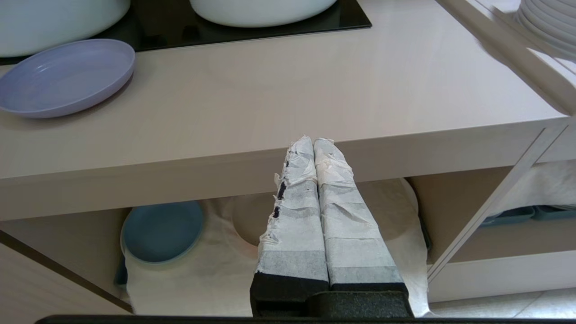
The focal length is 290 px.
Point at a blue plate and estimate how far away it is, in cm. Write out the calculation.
Position in the image: (163, 226)
Endpoints: (122, 237), (201, 229)
Size in pixels = sqrt((201 - 122)^2 + (237 - 229)^2) = 79 px
True size ≈ 19.7 cm
Depth = focal length * true size / size in pixels = 290 * 19.7 / 79 = 72.3 cm
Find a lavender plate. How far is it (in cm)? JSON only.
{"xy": [66, 78], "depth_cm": 45.3}
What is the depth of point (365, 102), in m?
0.38
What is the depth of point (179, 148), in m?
0.35
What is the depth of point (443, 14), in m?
0.54
